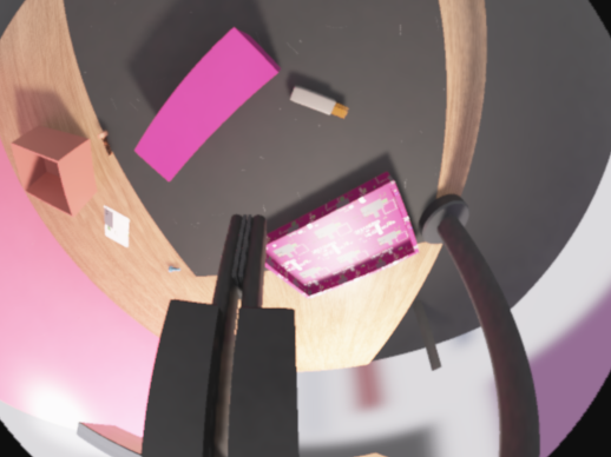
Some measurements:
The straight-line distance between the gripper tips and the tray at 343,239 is 24 cm.
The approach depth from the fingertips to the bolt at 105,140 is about 15 cm.
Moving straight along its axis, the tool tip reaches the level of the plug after 14 cm.
